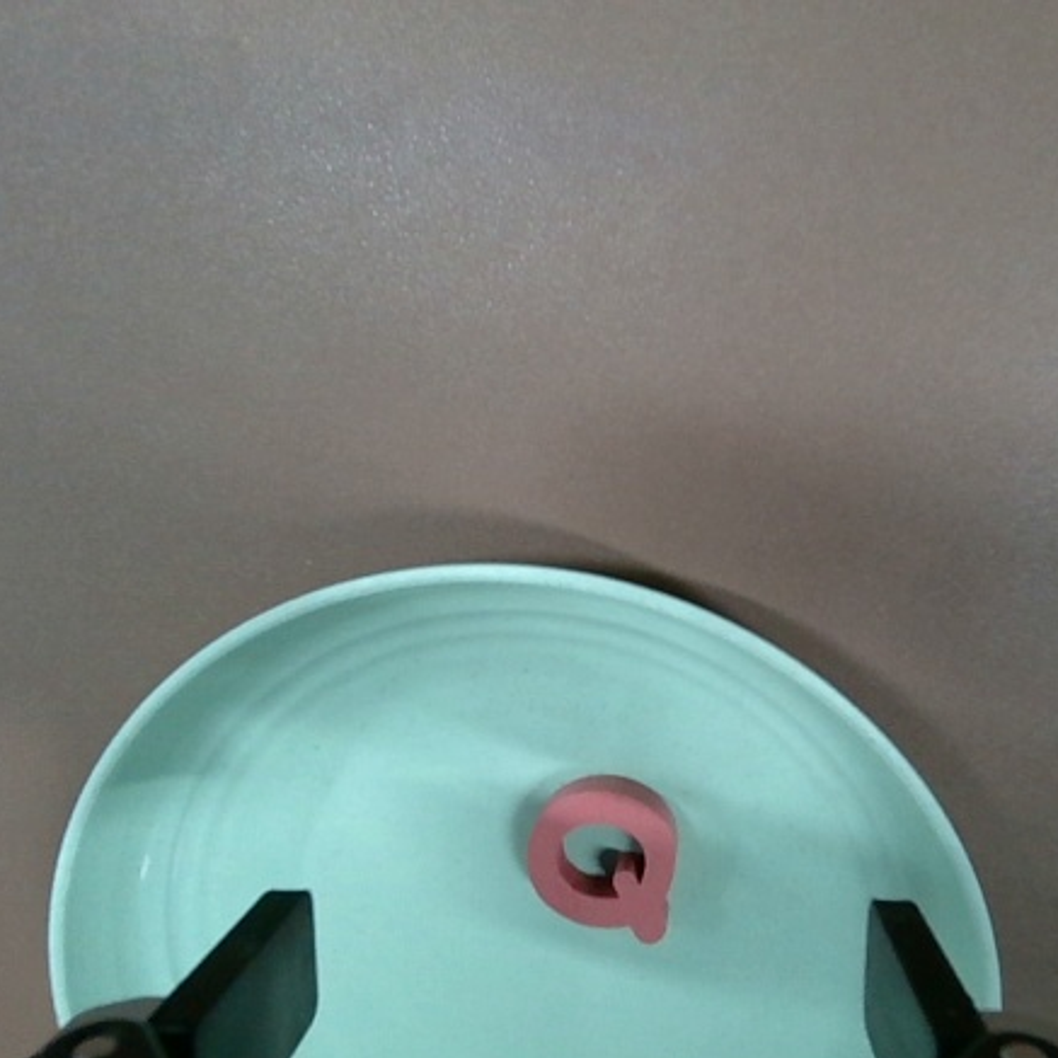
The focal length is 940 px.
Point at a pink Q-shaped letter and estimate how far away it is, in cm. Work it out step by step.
Position in the image: (625, 897)
Edge pixels: (587, 922), (628, 781)
Size in pixels = √((628 − 587)² + (922 − 781)²) = 147 px
True size ≈ 3.3 cm
Depth = focal length × true size / size in pixels = 940 × 3.3 / 147 = 21.1 cm
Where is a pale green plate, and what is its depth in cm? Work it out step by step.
Position in the image: (366, 744)
Edge pixels: (59, 863), (967, 863)
Size in pixels = 967 − 59 = 908 px
True size ≈ 18.2 cm
Depth = focal length × true size / size in pixels = 940 × 18.2 / 908 = 18.8 cm
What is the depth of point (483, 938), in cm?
21.6
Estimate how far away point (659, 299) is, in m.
0.183
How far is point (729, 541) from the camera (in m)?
0.194
